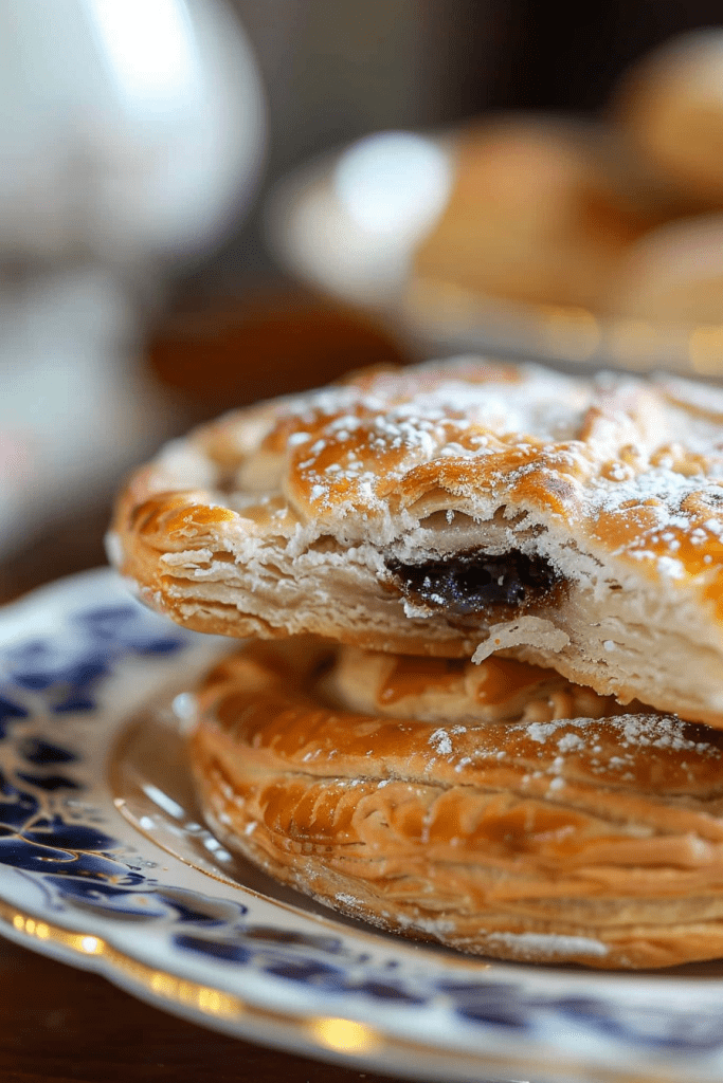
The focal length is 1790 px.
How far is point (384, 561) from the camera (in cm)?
26.0
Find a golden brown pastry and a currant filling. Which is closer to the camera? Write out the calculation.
Golden brown pastry: at (536, 215), depth ~ 48.6 cm
Currant filling: at (476, 581), depth ~ 26.0 cm
Compare the depths: 26.0 < 48.6
Closer: currant filling
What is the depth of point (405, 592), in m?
0.26
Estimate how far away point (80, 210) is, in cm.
51.0
